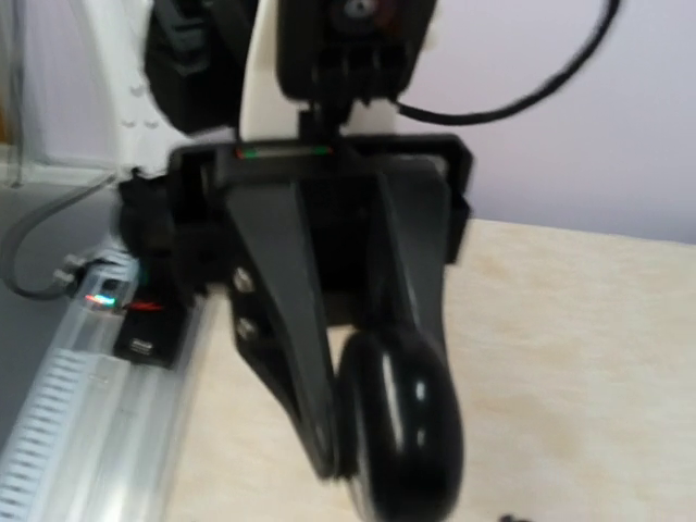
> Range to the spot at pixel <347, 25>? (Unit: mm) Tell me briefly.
Maybe 119 mm.
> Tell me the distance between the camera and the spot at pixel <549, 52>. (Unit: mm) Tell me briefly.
Maybe 607 mm.
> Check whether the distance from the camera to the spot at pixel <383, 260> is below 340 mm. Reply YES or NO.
YES
